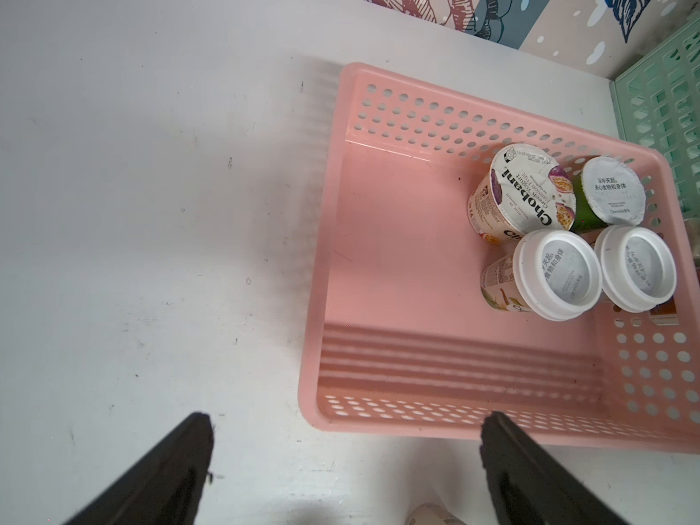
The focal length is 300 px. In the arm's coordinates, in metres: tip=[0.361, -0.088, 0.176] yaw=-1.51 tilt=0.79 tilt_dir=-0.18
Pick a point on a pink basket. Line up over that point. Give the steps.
Pink basket: pixel (386, 281)
Where the gripper would land: (316, 392)
Offset right in the picture ≈ 0.075 m
Offset up in the picture ≈ 0.083 m
Picture right, in the arm's axes = (cos(yaw), sin(yaw)) = (cos(-1.51), sin(-1.51)) = (0.061, -0.998)
Picture up, in the arm's axes = (-sin(yaw), cos(yaw)) = (0.998, 0.061)
Move = offset right * picture right + offset up * picture up = 0.075 * (0.061, -0.998) + 0.083 * (0.998, 0.061) = (0.087, -0.070) m
Goal = tip + move = (0.361, -0.088) + (0.087, -0.070) = (0.448, -0.158) m
Length of the move = sqrt(0.087^2 + (-0.070)^2) = 0.112 m
Lined up already (within 0.02 m)? 0.112 >= 0.02, so no
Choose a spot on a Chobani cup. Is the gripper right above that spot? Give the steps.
Chobani cup: pixel (524, 191)
Where the gripper would land: (316, 392)
Offset right in the picture ≈ 0.196 m
Offset up in the picture ≈ 0.156 m
Picture right, in the arm's axes = (cos(yaw), sin(yaw)) = (cos(-1.51), sin(-1.51)) = (0.061, -0.998)
Picture up, in the arm's axes = (-sin(yaw), cos(yaw)) = (0.998, 0.061)
Move = offset right * picture right + offset up * picture up = 0.196 * (0.061, -0.998) + 0.156 * (0.998, 0.061) = (0.168, -0.186) m
Goal = tip + move = (0.361, -0.088) + (0.168, -0.186) = (0.529, -0.274) m
Length of the move = sqrt(0.168^2 + (-0.186)^2) = 0.251 m
Lined up (within 0.02 m)? 0.251 >= 0.02, so no
